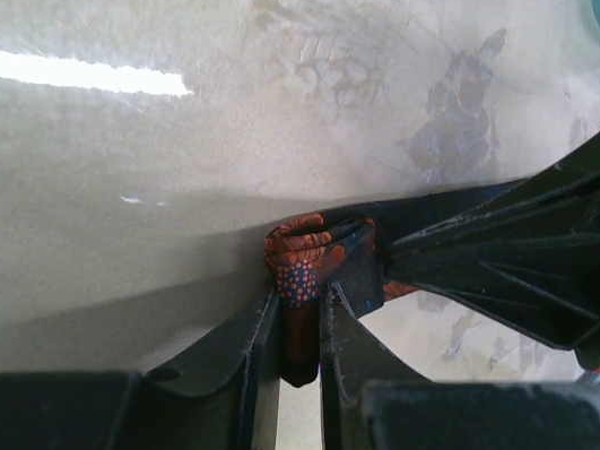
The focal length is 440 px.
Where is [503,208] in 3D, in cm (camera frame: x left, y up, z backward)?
(-7.5, 0.6, -15.8)

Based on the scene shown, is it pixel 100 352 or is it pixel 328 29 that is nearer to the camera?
pixel 100 352

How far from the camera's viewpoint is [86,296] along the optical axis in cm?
12.6

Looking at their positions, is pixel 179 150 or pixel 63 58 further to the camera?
pixel 179 150

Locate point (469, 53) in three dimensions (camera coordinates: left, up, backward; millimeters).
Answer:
(-93, 94, -234)

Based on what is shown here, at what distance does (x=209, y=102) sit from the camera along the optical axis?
0.459 feet

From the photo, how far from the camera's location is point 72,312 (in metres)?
0.124

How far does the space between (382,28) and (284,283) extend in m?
0.125

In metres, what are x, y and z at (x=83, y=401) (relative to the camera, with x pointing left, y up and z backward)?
(0.016, -0.013, -0.033)

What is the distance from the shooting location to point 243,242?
0.158m

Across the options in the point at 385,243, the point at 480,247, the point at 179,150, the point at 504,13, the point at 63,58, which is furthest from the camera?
the point at 504,13

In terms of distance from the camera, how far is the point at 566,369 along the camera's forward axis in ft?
1.506

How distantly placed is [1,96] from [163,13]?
4.8cm

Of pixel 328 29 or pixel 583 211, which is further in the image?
pixel 328 29

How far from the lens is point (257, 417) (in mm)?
81

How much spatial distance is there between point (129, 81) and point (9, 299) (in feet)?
0.210

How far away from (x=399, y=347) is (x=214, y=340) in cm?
16.6

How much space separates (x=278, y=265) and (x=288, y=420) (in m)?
0.096

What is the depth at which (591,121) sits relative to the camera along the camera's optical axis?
1.276 feet

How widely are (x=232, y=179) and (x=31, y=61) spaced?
64mm

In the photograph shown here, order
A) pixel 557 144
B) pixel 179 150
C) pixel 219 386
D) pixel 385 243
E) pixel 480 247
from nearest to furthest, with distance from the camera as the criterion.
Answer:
1. pixel 219 386
2. pixel 179 150
3. pixel 480 247
4. pixel 385 243
5. pixel 557 144

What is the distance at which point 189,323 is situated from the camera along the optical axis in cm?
14.9

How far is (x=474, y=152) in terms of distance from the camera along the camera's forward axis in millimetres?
254
